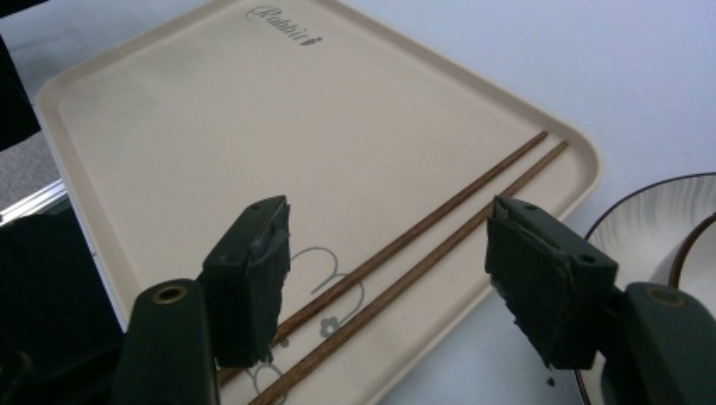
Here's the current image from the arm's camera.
* **depth to the spot at pixel (264, 225) (centimetres):** 8
* **depth to the spot at pixel (428, 37) (centimetres):** 31
* **depth to the spot at pixel (395, 139) (centimetres):** 25
* **depth to the spot at pixel (564, 140) (centimetres):** 23
* **depth to the spot at pixel (260, 368) (centimetres):** 18
